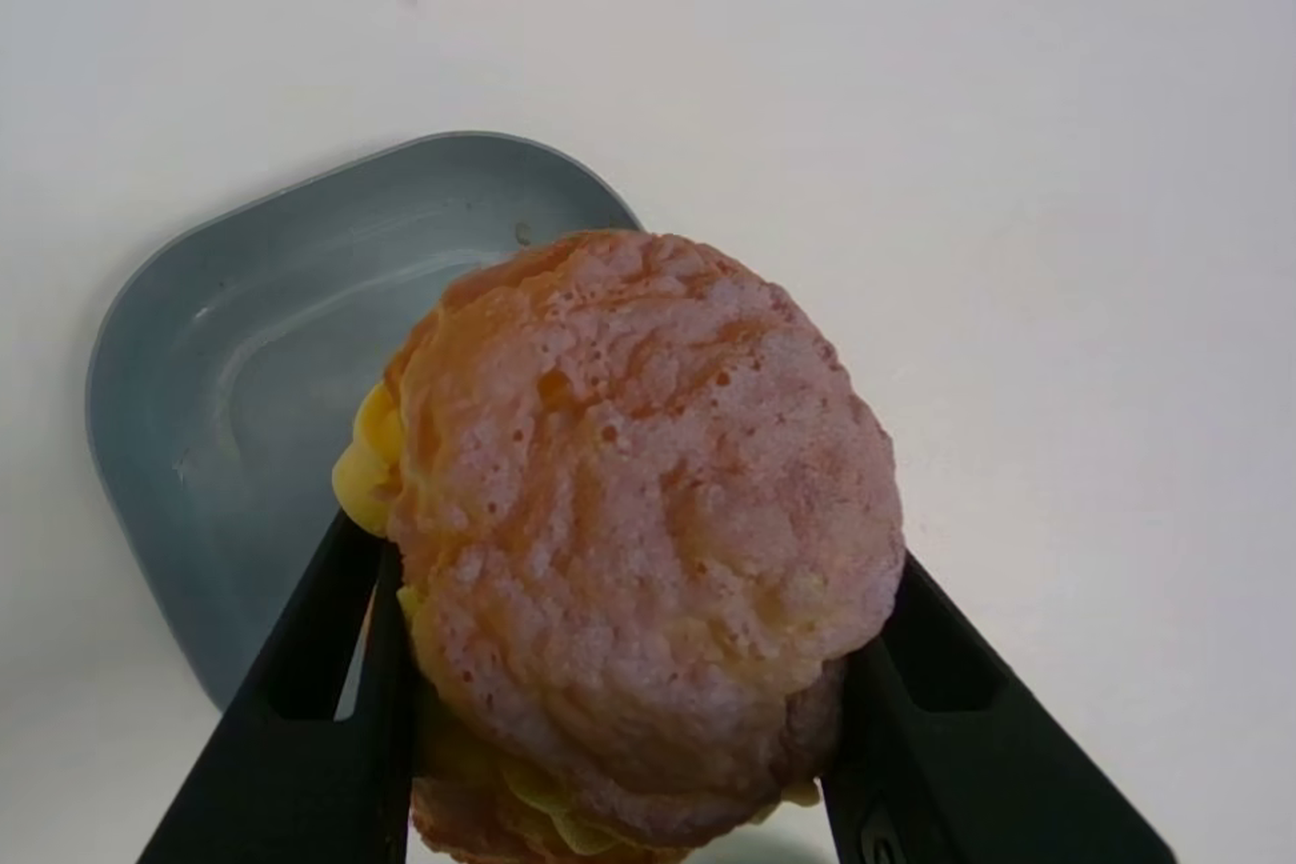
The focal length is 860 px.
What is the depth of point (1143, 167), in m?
0.24
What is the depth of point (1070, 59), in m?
0.24
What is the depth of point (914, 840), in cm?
8.0
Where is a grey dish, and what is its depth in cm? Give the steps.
Position in the image: (260, 318)
Edge pixels: (132, 545), (485, 133)
Size in pixels = √((485 - 132)² + (545 - 133)²) = 543 px
Actual size ≈ 12.7 cm
Depth = focal length · actual size / size in pixels = 860 · 12.7 / 543 = 20.1 cm
